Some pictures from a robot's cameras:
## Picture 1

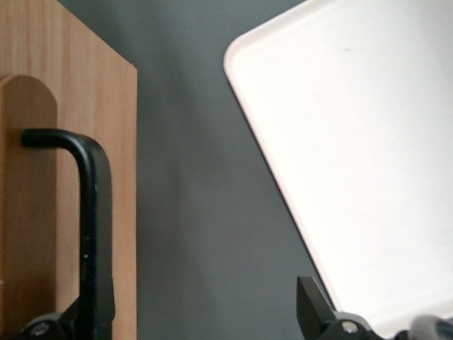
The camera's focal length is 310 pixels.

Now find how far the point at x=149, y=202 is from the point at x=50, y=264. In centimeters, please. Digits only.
25.8
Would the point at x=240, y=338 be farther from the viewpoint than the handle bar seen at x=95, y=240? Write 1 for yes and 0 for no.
1
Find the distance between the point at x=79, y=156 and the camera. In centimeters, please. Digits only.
11.9
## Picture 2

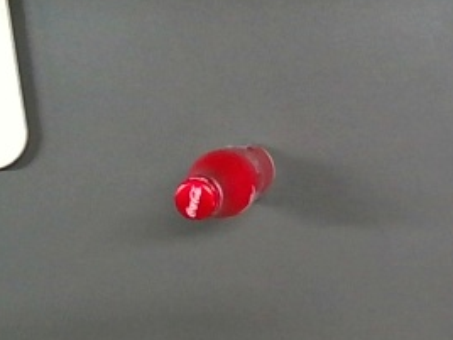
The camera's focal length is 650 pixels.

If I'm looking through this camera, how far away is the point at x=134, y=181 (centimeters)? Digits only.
63.3
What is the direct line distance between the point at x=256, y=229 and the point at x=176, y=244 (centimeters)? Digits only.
7.7
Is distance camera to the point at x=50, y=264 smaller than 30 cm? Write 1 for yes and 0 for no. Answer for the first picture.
1
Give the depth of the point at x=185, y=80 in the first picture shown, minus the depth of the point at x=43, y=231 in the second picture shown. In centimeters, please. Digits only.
-26.2
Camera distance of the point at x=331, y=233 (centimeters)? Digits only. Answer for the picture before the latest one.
35.8
